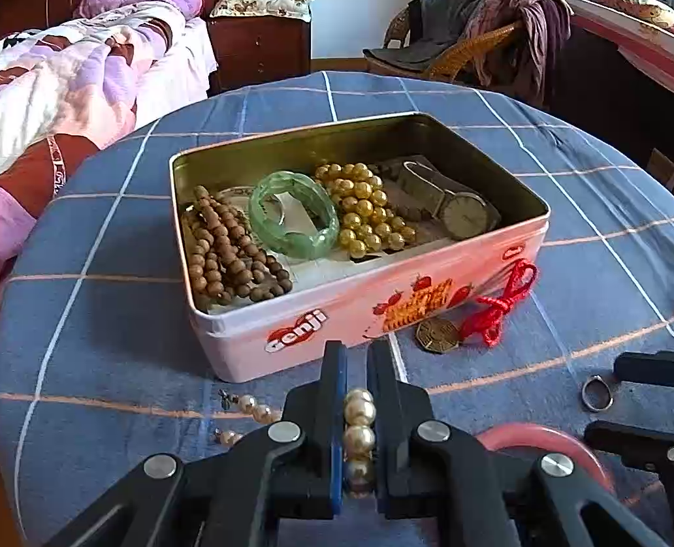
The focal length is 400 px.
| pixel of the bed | column 21, row 112 |
